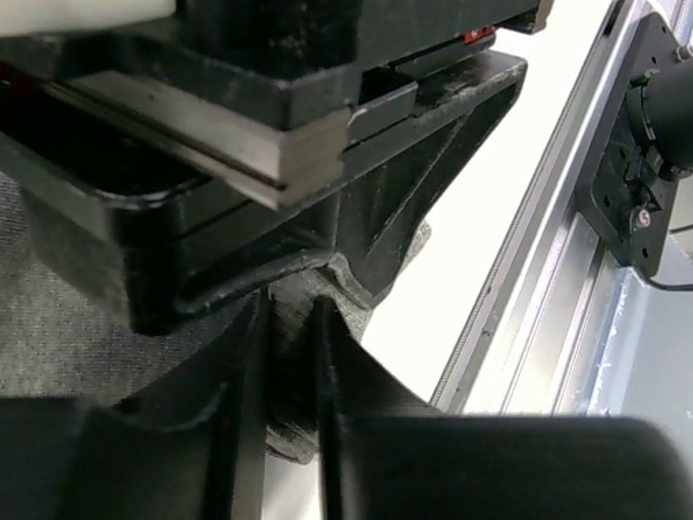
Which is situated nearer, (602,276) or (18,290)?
(18,290)

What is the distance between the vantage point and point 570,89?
31.4cm

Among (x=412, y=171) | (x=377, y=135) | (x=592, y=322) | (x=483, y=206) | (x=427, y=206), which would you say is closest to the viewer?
(x=377, y=135)

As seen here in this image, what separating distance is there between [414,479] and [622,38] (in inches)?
16.19

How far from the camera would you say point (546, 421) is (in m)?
0.035

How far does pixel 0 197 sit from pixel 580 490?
0.144 metres

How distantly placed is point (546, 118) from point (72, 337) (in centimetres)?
25.7

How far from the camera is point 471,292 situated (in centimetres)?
23.0

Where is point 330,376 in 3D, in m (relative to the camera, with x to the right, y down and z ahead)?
(-0.003, 0.019, 0.090)

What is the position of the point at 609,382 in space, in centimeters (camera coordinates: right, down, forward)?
(12.7, 6.0, 26.7)

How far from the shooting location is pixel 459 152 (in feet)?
0.428

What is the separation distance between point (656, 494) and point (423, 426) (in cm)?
1.4

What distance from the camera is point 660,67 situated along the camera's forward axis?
0.367 meters

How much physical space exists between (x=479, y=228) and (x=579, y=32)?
0.182m

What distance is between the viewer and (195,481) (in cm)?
5.4

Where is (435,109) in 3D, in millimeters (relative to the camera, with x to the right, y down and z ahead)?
(14, -24, 86)

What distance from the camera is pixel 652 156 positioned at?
32.0 cm

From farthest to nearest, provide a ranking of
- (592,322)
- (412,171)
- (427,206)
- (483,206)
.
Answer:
(592,322)
(483,206)
(427,206)
(412,171)

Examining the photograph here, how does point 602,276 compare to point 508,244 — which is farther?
point 602,276

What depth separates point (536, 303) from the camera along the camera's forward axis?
0.828 feet

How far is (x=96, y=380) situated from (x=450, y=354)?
133mm

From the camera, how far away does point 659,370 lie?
0.298 meters
